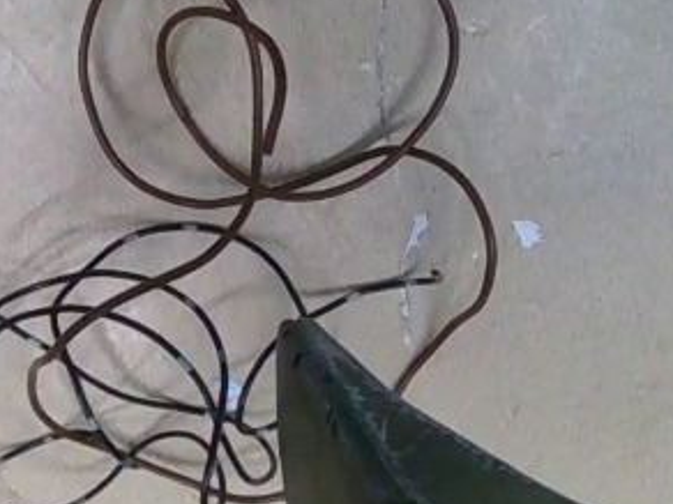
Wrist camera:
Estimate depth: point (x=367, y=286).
21.2 centimetres
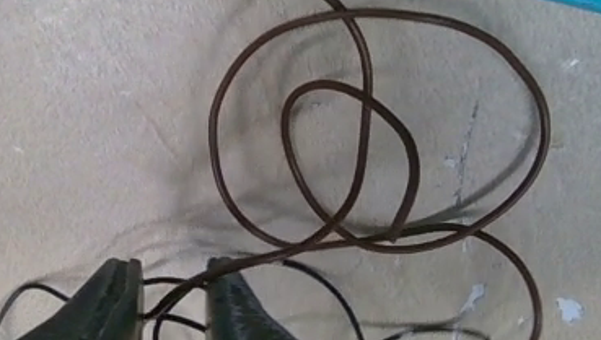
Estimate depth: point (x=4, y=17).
14.7 centimetres
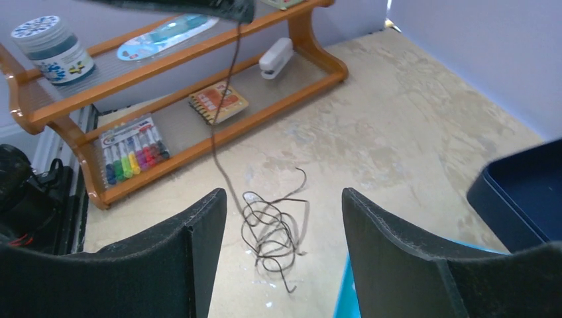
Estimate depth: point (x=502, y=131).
45.7 centimetres
